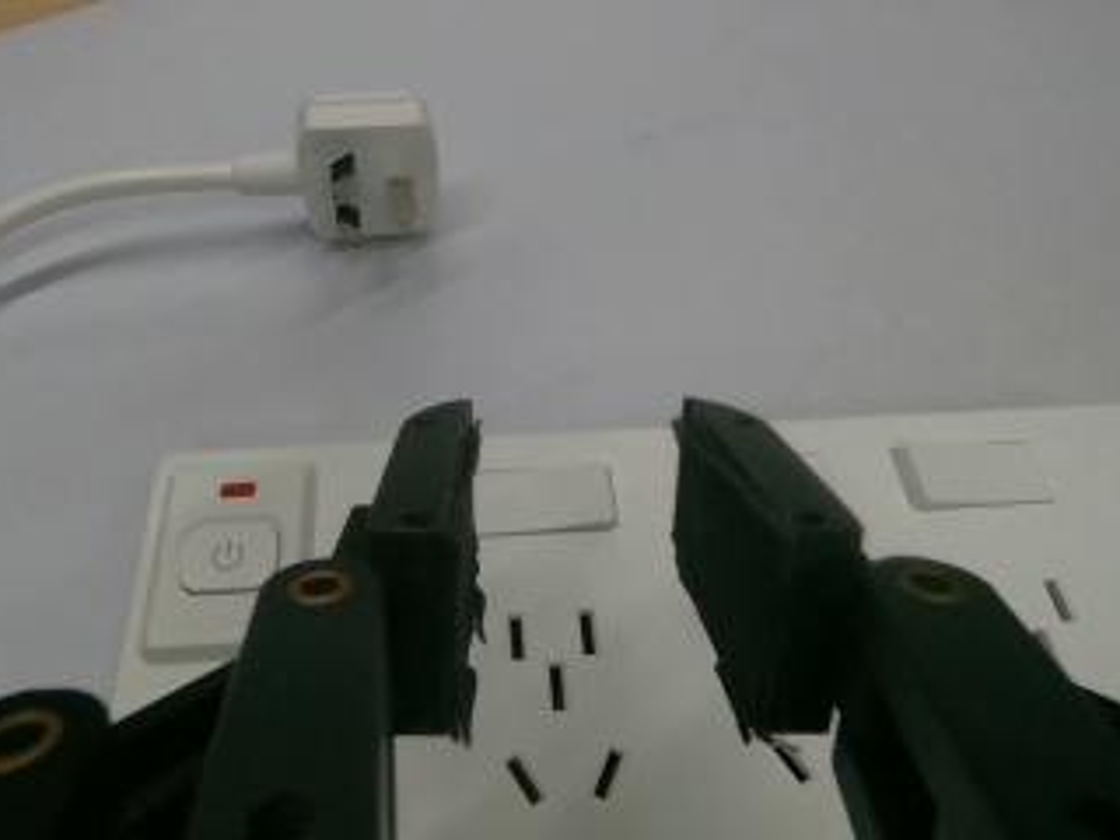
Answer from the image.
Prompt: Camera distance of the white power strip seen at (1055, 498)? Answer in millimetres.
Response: Approx. 152 millimetres

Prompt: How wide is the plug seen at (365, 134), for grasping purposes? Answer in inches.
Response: Approx. 1.4 inches

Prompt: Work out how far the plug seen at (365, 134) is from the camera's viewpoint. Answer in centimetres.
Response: Approx. 19.4 centimetres

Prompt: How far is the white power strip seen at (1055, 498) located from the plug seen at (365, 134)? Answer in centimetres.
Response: Approx. 17.6 centimetres

